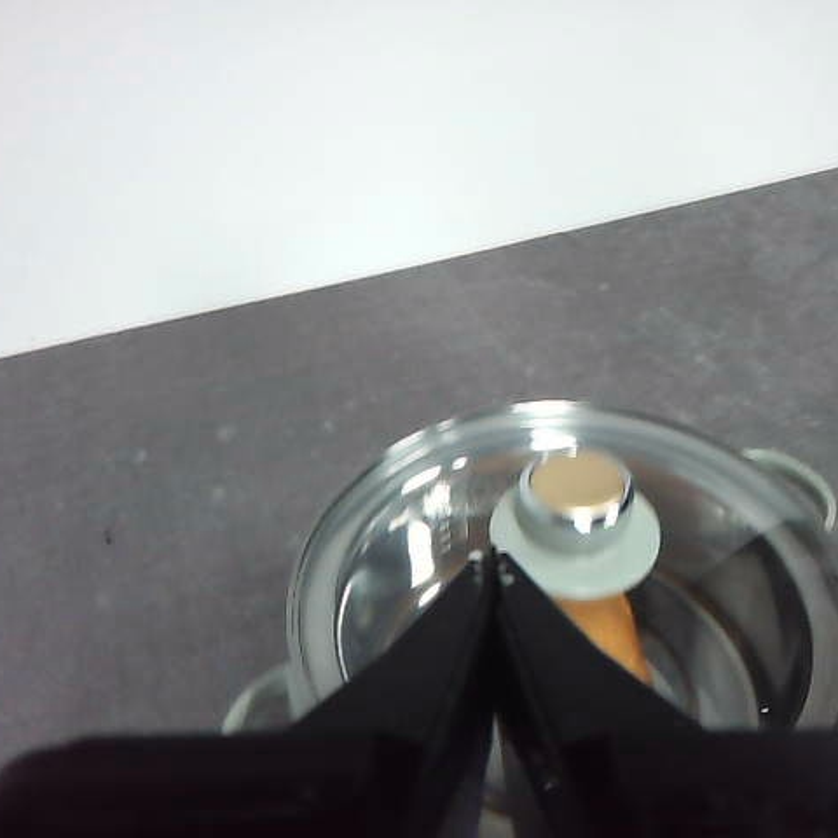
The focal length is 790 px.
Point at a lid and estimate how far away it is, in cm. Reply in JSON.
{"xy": [573, 472], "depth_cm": 31.5}
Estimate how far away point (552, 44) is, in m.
0.767
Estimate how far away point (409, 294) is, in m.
0.810
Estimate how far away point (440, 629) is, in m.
0.102
